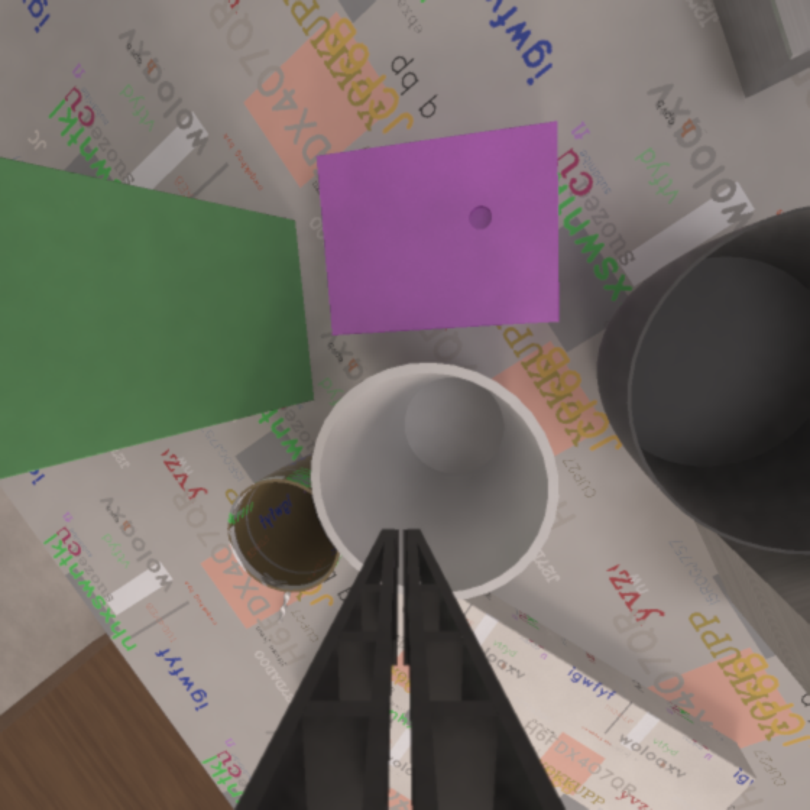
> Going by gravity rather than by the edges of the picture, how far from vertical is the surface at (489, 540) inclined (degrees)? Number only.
8
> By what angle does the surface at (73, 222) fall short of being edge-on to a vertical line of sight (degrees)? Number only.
20
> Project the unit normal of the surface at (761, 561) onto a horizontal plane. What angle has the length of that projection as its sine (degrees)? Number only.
90
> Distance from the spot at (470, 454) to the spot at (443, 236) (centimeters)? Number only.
10
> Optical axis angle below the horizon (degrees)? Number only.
75
